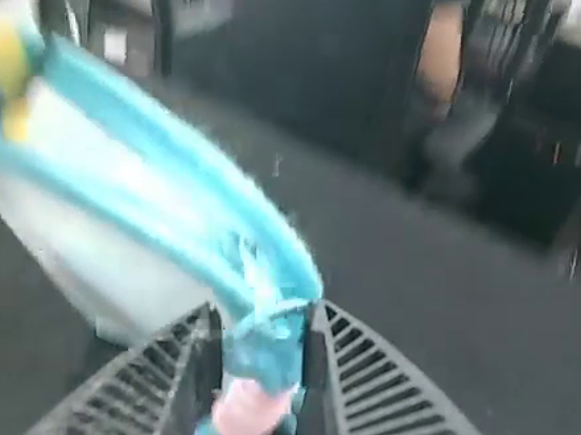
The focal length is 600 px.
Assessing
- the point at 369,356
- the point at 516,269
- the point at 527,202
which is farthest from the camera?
the point at 527,202

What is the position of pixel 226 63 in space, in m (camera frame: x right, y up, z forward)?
(-0.080, 0.193, 0.750)

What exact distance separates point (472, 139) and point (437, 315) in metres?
0.547

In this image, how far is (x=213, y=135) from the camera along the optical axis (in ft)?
1.645

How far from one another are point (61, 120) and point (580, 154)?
133.0 cm

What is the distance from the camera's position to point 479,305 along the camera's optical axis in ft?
1.338

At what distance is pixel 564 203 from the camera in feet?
4.494

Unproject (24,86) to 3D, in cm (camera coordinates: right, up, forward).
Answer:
(-6.8, 3.4, 15.2)

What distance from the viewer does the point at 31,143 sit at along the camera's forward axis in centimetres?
14.8

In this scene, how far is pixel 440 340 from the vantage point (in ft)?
1.220

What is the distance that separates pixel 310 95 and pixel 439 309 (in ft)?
1.279

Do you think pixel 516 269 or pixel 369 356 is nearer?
pixel 369 356

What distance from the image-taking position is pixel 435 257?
0.438m

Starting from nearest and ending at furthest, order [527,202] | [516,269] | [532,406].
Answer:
[532,406]
[516,269]
[527,202]

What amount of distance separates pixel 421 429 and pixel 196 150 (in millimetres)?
80

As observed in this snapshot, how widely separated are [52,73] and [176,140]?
0.040 metres

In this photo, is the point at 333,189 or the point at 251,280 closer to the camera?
the point at 251,280

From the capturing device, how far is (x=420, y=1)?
24.03 inches

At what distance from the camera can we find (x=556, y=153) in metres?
1.315

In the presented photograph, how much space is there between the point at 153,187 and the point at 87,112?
0.027 meters

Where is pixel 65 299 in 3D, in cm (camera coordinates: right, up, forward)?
(-12.5, -4.6, 33.0)

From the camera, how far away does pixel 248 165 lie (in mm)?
477

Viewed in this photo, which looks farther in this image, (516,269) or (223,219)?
(516,269)
